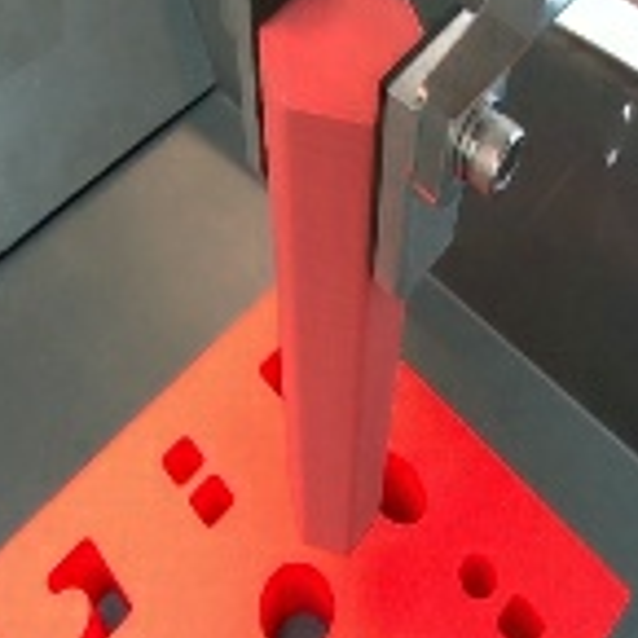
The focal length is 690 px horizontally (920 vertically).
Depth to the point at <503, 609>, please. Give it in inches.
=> Estimated at 12.7 inches.
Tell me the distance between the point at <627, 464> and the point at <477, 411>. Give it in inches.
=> Straight line: 3.5 inches.
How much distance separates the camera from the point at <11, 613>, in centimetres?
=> Its depth is about 32.2 centimetres.
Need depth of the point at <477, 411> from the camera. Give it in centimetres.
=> Close to 42.8 centimetres.
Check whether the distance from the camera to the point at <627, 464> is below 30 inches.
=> Yes
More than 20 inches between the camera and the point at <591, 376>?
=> No
